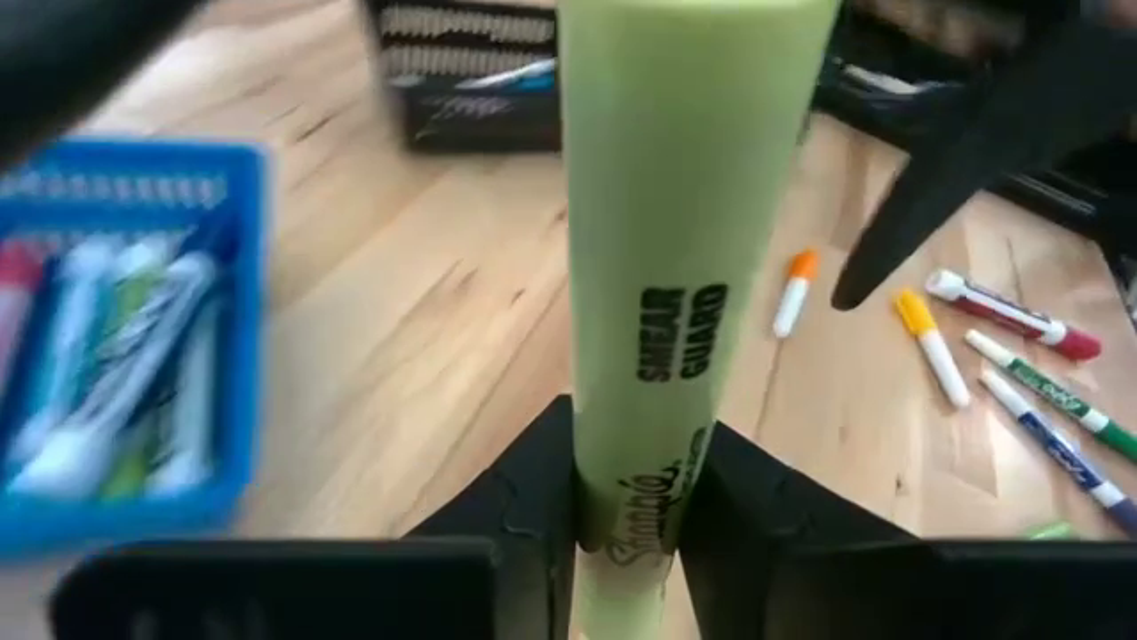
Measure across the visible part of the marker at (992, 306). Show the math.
True size ≈ 12.2 cm
Opposite edges: (930, 278), (1096, 354)
Size in the image = √((1096 - 930)² + (354 - 278)²) = 183 px
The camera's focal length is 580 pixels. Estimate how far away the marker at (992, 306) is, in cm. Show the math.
Distance from the camera = focal length × true size / size in the image = 580 × 12.2 / 183 = 38.7 cm
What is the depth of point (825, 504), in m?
0.066
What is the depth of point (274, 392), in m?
0.231
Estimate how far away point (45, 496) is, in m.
0.159
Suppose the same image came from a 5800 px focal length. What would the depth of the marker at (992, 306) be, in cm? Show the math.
Distance from the camera = focal length × true size / size in the image = 5800 × 12.2 / 183 = 386.7 cm
